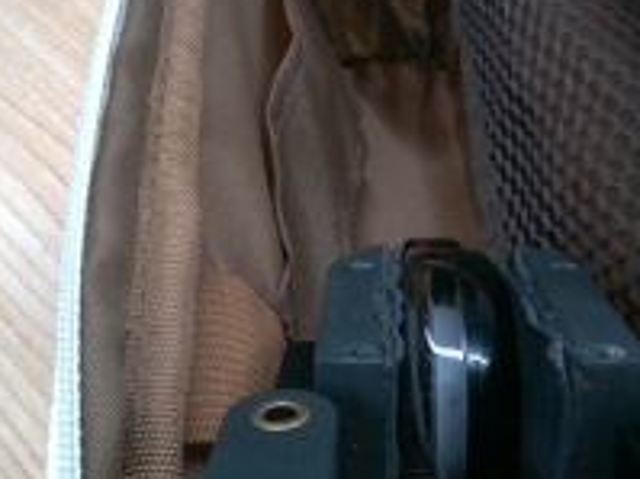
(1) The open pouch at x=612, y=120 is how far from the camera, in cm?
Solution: around 11.1 cm
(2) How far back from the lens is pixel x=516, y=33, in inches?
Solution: around 5.3 in
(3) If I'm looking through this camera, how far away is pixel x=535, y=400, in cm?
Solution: around 8.0 cm
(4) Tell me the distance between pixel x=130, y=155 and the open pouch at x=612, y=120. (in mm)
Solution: around 75 mm
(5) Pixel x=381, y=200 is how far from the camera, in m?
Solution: around 0.205 m
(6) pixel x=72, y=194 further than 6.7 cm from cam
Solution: yes
